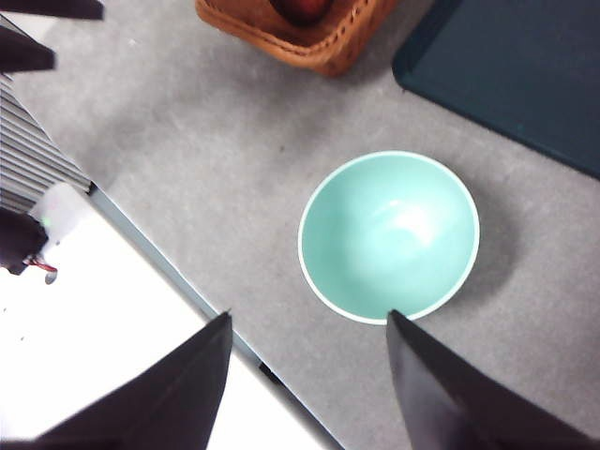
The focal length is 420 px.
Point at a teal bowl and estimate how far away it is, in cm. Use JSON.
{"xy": [388, 233], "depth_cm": 33.4}
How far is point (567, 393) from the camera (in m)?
0.260
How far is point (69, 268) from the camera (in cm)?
45.7
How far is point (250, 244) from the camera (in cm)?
38.2
